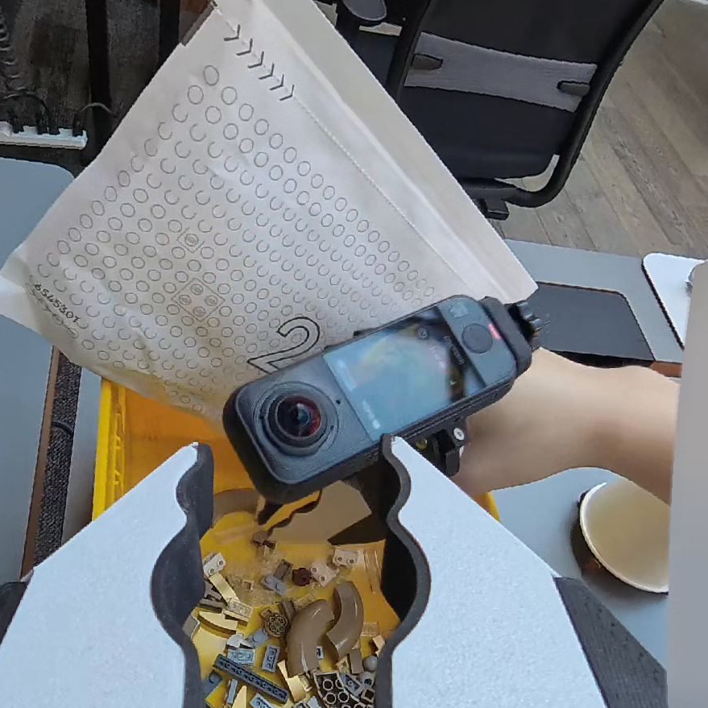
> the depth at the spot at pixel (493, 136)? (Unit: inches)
Around 59.9 inches.
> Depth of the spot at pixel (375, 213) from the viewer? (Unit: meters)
Depth: 0.331 meters.
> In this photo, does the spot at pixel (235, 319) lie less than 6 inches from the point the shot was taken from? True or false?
False
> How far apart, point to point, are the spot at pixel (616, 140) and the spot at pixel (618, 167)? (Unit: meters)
approx 0.200 meters
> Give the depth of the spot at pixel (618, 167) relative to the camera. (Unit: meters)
It's 2.783 meters away.
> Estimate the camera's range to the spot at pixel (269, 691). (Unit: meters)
It's 0.335 meters away.
